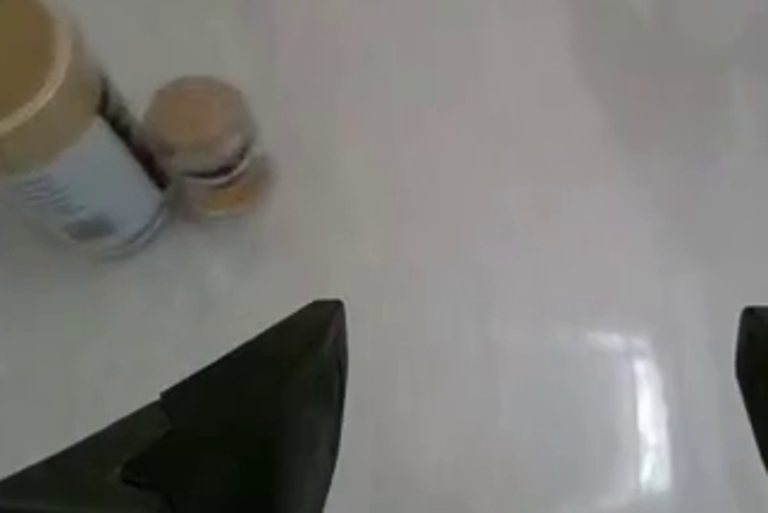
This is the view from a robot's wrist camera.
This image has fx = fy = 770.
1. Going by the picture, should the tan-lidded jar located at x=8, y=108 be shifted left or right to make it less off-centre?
right
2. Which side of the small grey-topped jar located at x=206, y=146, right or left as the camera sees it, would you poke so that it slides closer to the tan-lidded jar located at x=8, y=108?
right
